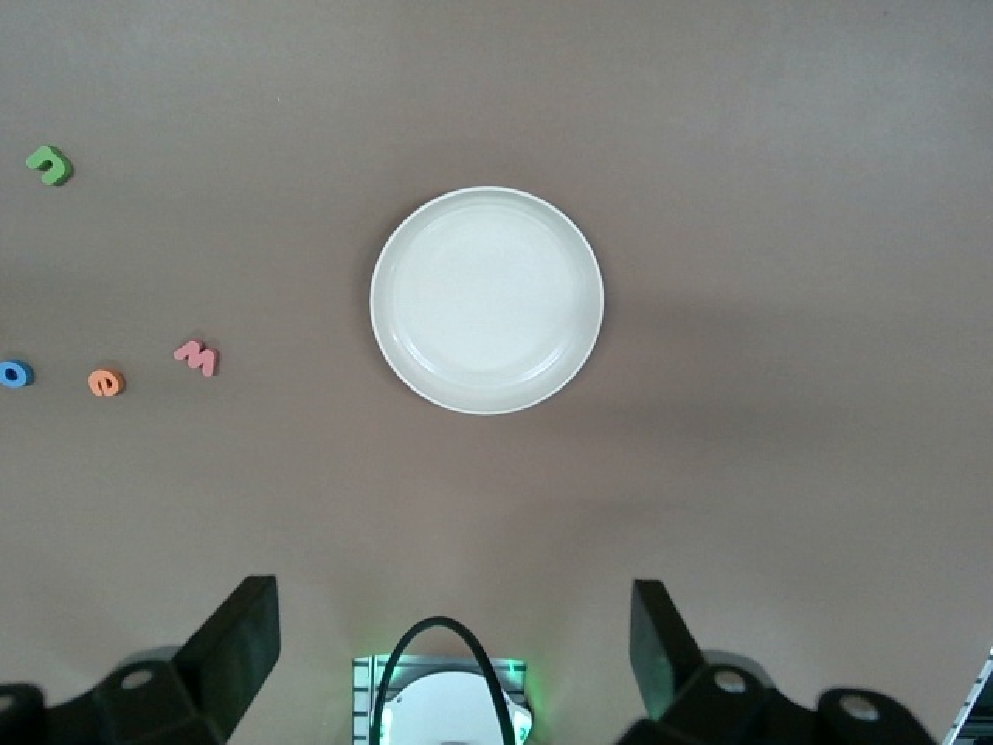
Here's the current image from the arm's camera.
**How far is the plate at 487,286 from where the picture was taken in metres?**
0.524 m

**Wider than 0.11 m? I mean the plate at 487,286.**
Yes

